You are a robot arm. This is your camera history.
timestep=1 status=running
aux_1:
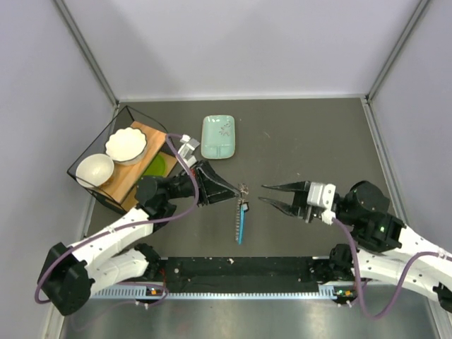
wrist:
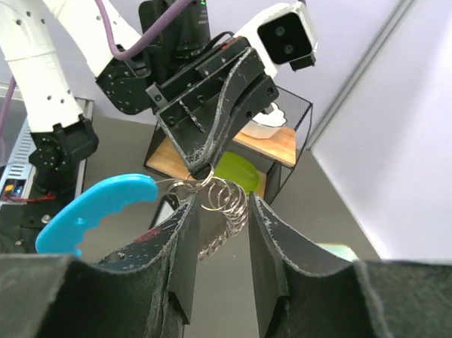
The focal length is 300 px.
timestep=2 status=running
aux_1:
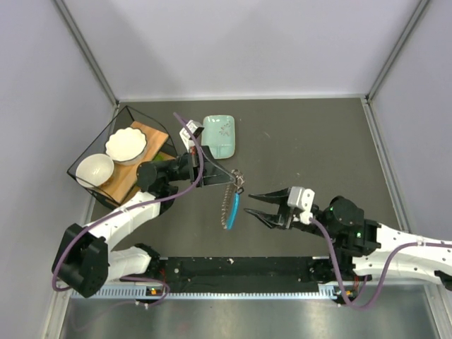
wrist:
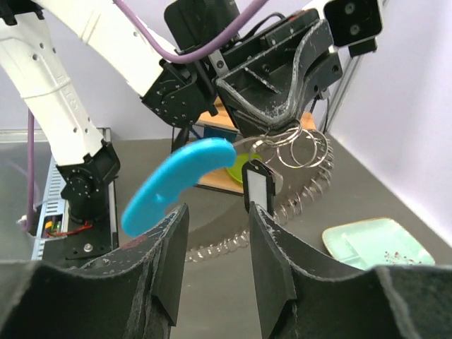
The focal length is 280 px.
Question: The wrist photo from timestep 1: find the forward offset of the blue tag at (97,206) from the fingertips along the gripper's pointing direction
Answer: 11 millimetres in the pointing direction.

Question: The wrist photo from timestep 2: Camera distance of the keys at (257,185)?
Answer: Looks like 161 millimetres.

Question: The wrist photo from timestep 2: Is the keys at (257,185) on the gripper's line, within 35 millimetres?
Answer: yes

